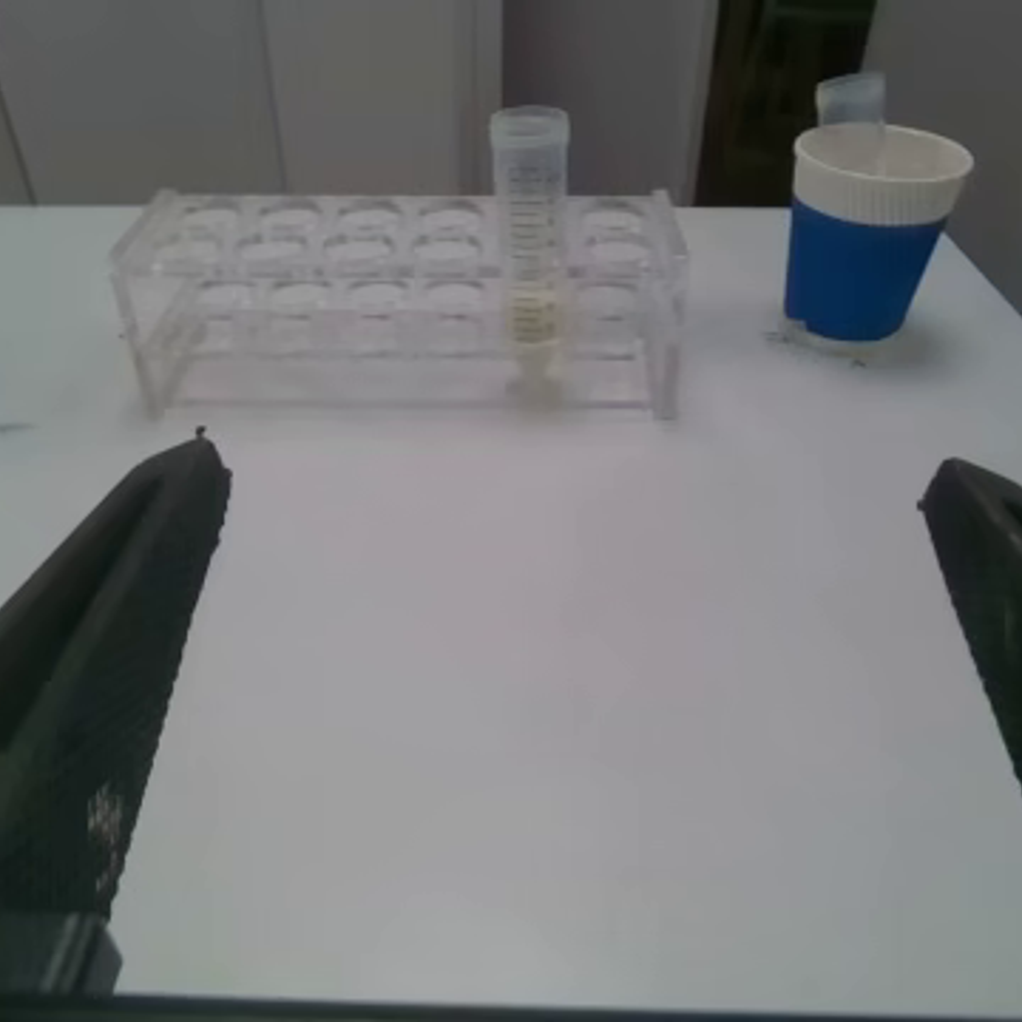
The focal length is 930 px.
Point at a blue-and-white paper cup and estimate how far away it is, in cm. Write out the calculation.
Pixel: (836, 308)
Edge pixels: (870, 346), (886, 125)
Size in pixels = sqrt((886 - 870)^2 + (346 - 125)^2) = 222 px
Actual size: about 10.4 cm
Distance = focal length * actual size / size in pixels = 930 * 10.4 / 222 = 43.6 cm
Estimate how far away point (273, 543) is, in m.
0.350
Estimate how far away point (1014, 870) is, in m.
0.247
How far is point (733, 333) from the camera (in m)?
0.475
